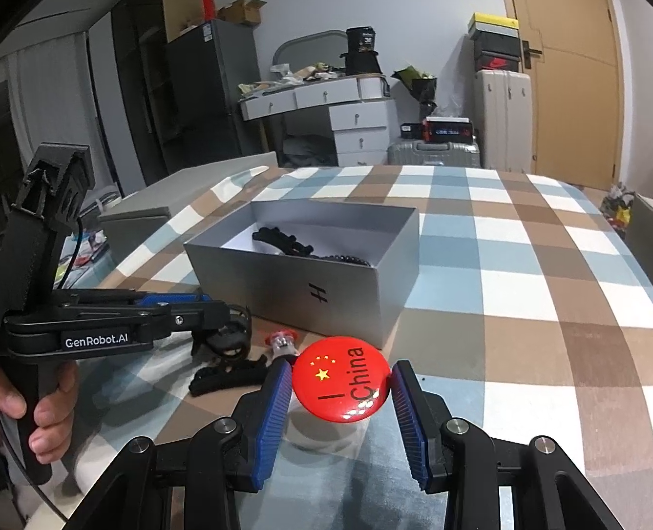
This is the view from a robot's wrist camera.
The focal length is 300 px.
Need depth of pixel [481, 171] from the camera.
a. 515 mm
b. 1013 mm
a.

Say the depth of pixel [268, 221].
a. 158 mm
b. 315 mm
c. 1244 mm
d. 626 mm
b.

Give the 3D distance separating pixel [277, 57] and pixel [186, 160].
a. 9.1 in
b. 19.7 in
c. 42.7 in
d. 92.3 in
c.

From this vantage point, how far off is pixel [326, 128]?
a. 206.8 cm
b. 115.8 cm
a.

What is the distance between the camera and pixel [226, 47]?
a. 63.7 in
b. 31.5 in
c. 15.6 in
a.

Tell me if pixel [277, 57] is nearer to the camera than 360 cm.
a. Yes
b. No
a.

